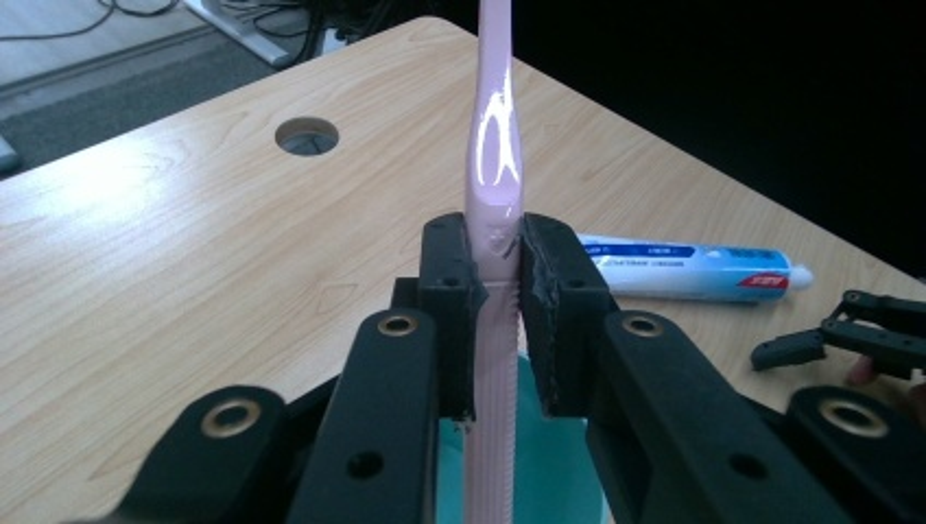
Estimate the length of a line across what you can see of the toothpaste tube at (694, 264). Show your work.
Actual size ≈ 3.5 cm
Endpoints: (692, 298), (696, 246)
Size in the image = √((696 - 692)² + (298 - 246)²) = 52 px
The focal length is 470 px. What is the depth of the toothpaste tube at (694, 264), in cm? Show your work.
Depth = focal length × actual size / size in the image = 470 × 3.5 / 52 = 31.6 cm
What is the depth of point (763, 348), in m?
0.290
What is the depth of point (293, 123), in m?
0.382
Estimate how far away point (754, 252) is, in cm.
32.5
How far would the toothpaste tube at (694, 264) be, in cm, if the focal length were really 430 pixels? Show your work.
Depth = focal length × actual size / size in the image = 430 × 3.5 / 52 = 28.9 cm
